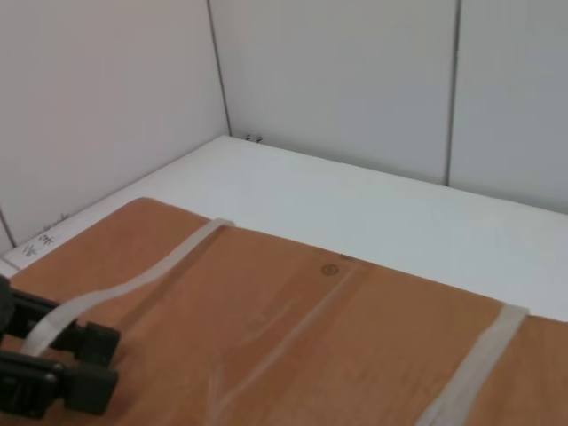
Find the real distance, not the image one, between the surface at (348, 378) and the surface at (335, 138). (Unit: cm) Answer in JSON.
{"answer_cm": 44.6}
How far into the scene is the surface at (296, 64), counting from the camera in cm? Answer in JSON.
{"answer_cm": 81.2}
Is the gap between the camera and the surface at (183, 311) smaller than 40 centimeters? Answer in JSON.
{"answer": false}
